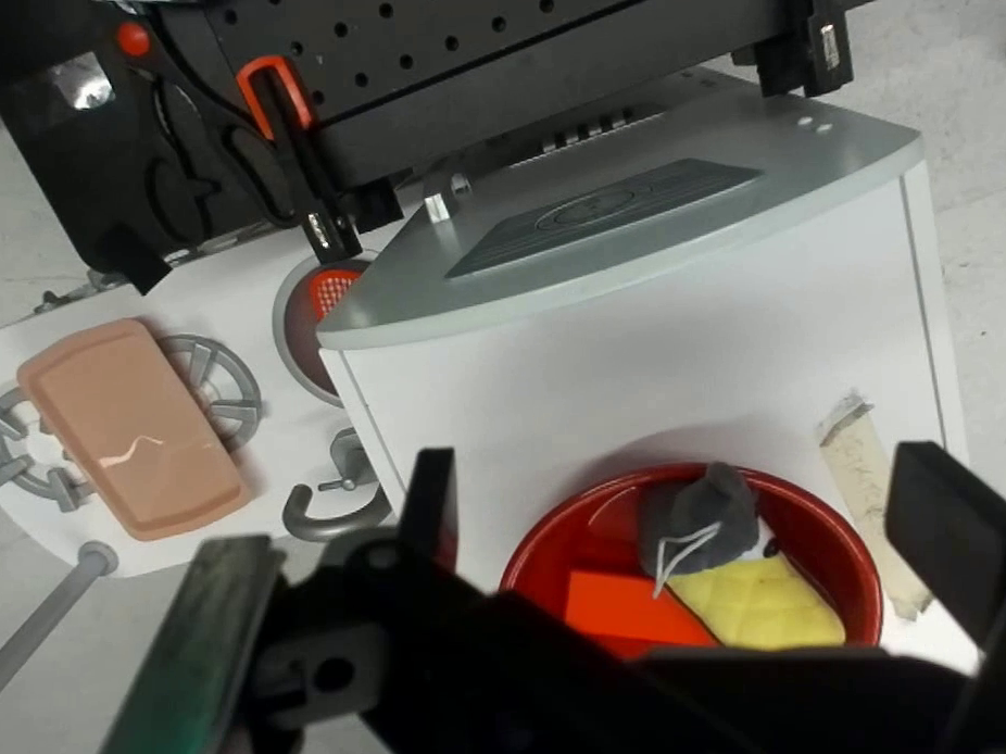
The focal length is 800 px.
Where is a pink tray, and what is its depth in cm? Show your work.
Position in the image: (134, 424)
Endpoints: (69, 335), (198, 527)
Size in pixels = sqrt((198 - 69)**2 + (527 - 335)**2) = 231 px
Physical size ~ 22.6 cm
Depth = focal length * physical size / size in pixels = 800 * 22.6 / 231 = 78.3 cm
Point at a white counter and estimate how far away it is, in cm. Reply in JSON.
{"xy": [230, 299], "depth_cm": 75.8}
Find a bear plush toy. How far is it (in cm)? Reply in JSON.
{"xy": [707, 515], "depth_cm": 28.6}
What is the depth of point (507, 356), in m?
0.348
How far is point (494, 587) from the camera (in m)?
0.403
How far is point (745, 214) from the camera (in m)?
0.277
